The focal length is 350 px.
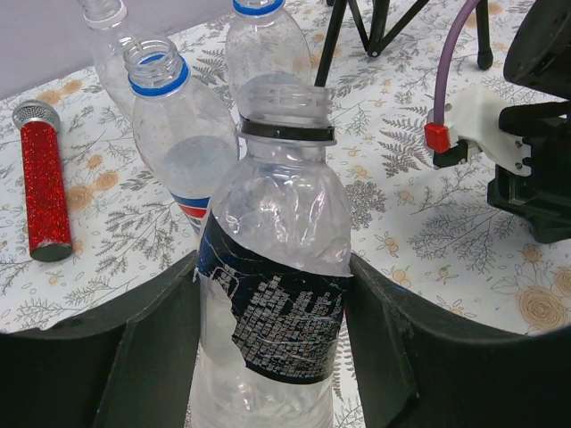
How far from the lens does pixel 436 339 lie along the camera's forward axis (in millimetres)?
61

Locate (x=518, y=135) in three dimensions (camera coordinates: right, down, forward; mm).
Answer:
(175, -60, 251)

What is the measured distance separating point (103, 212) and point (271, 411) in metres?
0.36

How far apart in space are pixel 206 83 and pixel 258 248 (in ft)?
1.50

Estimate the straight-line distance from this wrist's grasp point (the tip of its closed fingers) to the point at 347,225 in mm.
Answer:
46

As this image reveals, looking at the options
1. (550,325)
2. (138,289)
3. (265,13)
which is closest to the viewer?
(138,289)

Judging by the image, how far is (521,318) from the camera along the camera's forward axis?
313mm

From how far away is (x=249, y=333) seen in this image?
0.11 metres

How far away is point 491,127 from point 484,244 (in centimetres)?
14.7

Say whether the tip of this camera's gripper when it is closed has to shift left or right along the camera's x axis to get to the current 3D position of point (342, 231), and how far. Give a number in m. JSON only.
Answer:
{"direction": "right", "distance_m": 0.021}

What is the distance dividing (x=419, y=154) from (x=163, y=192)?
30.5 centimetres

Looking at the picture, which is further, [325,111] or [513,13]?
[513,13]

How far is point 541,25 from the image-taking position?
0.18 m

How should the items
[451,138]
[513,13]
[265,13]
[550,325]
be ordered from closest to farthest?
[265,13]
[451,138]
[550,325]
[513,13]

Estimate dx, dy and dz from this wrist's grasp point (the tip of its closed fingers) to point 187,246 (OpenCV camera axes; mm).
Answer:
(-96, 14, 228)

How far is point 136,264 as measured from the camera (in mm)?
372

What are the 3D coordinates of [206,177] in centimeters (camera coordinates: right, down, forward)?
(-4.6, -2.5, 22.5)

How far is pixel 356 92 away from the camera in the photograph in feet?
1.52

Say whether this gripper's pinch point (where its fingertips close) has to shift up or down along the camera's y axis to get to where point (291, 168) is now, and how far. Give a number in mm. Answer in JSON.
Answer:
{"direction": "up", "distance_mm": 33}

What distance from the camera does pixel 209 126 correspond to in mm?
206

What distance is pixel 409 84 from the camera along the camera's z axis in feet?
1.52

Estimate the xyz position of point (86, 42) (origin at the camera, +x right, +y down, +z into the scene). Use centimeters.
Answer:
(-29.1, -26.5, 52.5)

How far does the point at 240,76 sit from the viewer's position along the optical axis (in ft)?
0.76

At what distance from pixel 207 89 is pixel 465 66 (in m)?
0.42

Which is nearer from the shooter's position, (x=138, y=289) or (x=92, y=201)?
(x=138, y=289)

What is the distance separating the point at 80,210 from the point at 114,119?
0.15m

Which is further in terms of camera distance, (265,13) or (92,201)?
(92,201)
